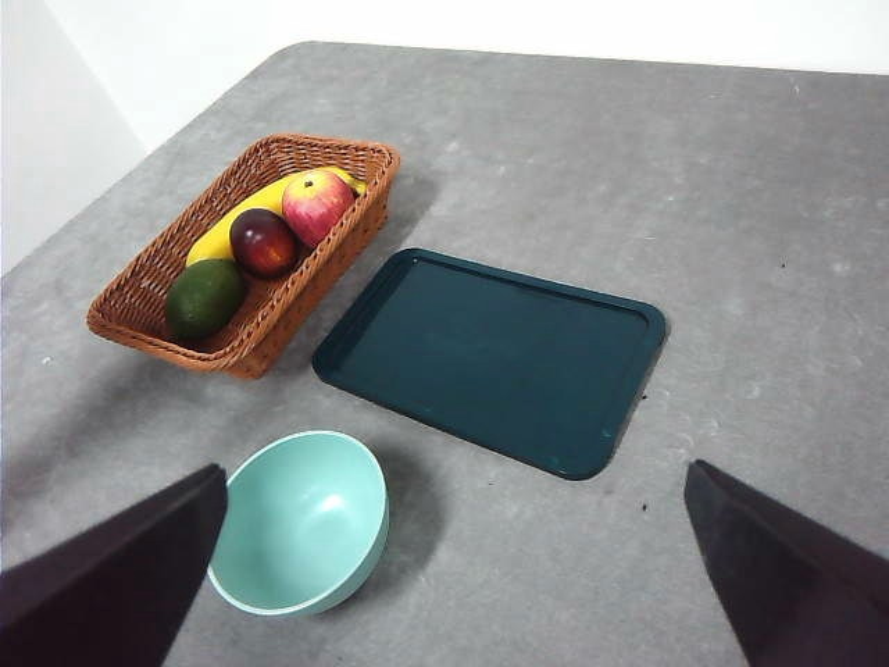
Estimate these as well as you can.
(1) The mint-green bowl seen at 299,521 is the destination. Which way should the dark green tray seen at 493,356 be pushed: left or right?
A. right
B. left
Solution: B.
(2) Can you tell me if the red-orange apple is right or left of the wicker basket seen at 146,285 in this shot?
A. left
B. right
Solution: B.
(3) To reach the banana, which vertical direction in the picture must the dark green tray seen at 493,356 travel?
A. down
B. up
Solution: B.
(4) Measured against the banana, does the dark green tray seen at 493,356 sit left or right in the frame?
A. left
B. right
Solution: B.
(5) For a robot that picked up the dark green tray seen at 493,356, which way would it carry it to reach the avocado, left or right in the frame?
A. right
B. left
Solution: B.
(6) Estimate the width of the avocado: is it above 7 cm?
A. Yes
B. No
Solution: B.
(7) can you tell me if the mint-green bowl seen at 299,521 is down or up from the dark maroon fruit seen at 261,241 in the picture?
A. down
B. up
Solution: A.
(8) Taking the dark maroon fruit seen at 261,241 as the reference point, is the dark green tray seen at 493,356 to the right or to the left in the picture?
A. left
B. right
Solution: B.
